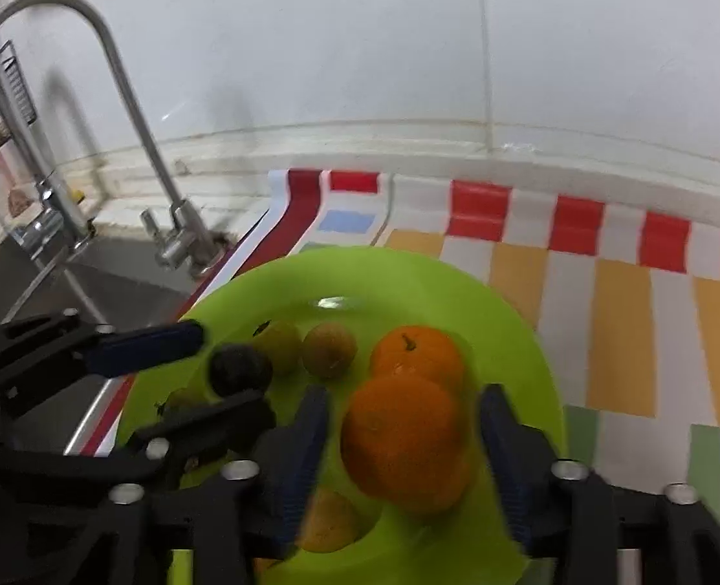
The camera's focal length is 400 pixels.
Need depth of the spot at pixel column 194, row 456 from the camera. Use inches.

Its depth is about 4.3 in.

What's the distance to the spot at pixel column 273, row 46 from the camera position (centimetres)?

Around 25.8 cm.

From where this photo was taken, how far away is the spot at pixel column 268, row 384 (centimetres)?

17.4 cm or so.

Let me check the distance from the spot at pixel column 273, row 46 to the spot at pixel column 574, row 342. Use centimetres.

Just about 28.9 cm.

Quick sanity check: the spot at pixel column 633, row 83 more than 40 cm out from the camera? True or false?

False.

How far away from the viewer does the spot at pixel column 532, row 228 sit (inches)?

Roughly 9.7 in from the viewpoint.

